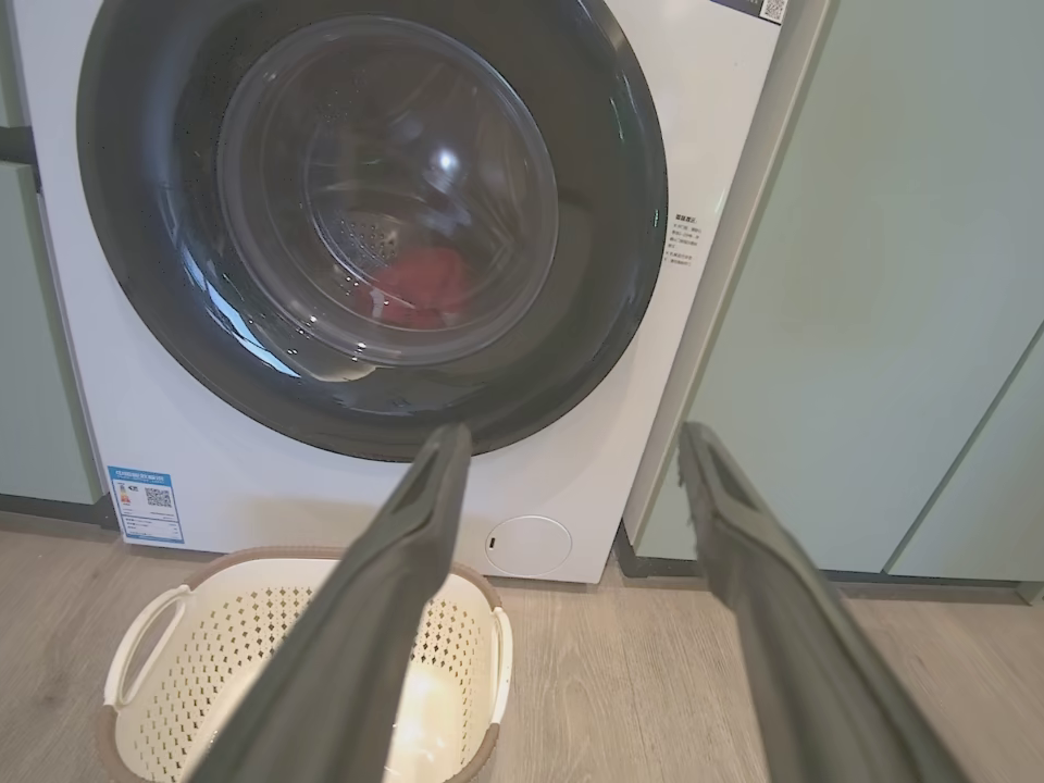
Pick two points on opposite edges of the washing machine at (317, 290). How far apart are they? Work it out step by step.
Actual size ~ 62.3 cm
Endpoints: (58, 290), (694, 290)
Apparent size = 694 - 58 = 636 px
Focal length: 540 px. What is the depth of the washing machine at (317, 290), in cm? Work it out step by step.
Depth = focal length * actual size / apparent size = 540 * 62.3 / 636 = 52.9 cm
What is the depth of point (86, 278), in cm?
48.8
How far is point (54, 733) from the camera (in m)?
0.484
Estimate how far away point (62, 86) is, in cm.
40.8
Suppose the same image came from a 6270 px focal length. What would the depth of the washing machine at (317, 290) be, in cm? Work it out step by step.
Depth = focal length * actual size / apparent size = 6270 * 62.3 / 636 = 614.2 cm
